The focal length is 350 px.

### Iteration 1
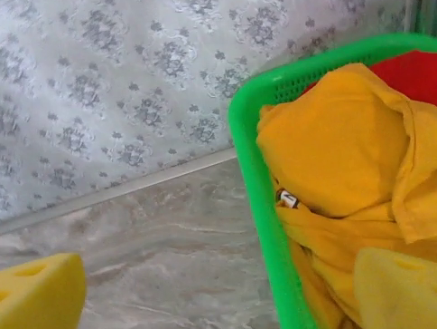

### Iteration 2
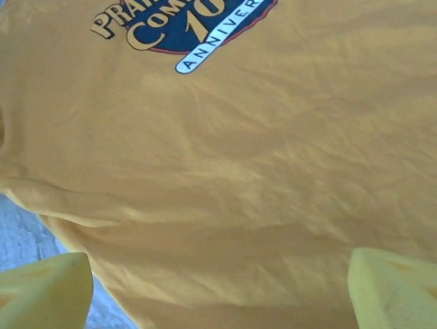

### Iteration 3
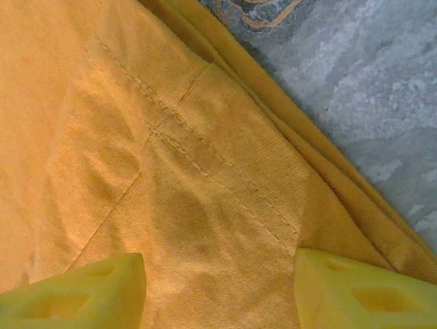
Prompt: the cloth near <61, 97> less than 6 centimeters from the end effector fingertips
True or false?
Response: False

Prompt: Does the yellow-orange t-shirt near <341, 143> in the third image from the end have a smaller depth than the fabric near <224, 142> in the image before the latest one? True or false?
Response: False

